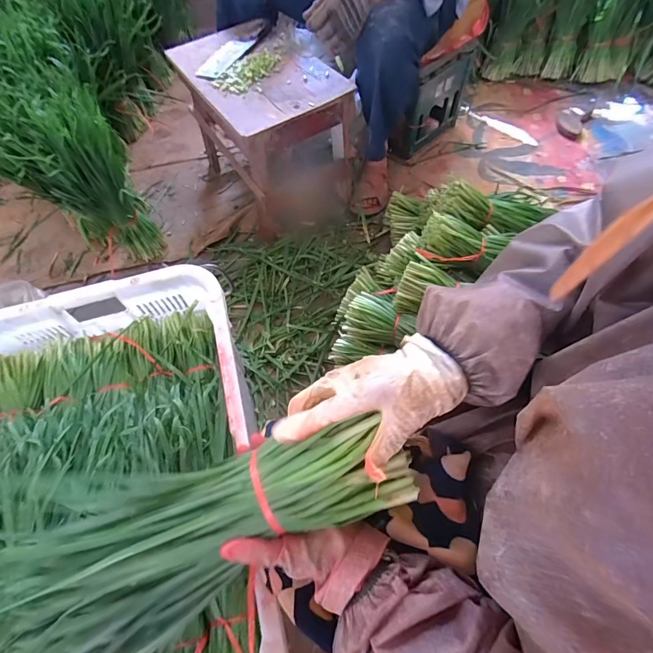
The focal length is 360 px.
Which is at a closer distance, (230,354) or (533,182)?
(230,354)

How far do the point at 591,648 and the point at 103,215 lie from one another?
1.216 metres

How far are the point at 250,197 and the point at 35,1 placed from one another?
946mm

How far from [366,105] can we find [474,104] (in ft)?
2.105

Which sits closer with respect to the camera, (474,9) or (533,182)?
(474,9)

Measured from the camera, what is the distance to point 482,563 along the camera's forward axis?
24.6cm

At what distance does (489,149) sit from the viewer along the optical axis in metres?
1.275

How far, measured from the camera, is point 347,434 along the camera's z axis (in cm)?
30.1

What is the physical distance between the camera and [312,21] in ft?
2.524

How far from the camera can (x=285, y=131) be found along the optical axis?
2.868 ft

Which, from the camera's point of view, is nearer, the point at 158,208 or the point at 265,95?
the point at 265,95

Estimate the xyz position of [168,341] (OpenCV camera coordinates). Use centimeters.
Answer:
(-29.7, 2.7, 67.6)

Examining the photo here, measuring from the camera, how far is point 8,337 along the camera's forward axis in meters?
0.671

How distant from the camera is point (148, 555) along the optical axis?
296 millimetres

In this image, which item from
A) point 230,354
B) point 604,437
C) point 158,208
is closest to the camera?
point 604,437

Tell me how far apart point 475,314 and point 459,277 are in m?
0.540

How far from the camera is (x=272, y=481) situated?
30.1cm

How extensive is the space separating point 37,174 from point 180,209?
0.479 m

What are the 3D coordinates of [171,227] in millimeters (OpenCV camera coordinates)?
(-516, -328, 1204)

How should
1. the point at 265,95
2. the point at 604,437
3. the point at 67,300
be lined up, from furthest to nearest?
the point at 265,95
the point at 67,300
the point at 604,437

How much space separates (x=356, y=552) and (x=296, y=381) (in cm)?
59.3

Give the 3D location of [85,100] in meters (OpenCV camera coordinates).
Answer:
(-0.591, -0.554, 0.885)

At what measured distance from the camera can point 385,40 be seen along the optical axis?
765 mm
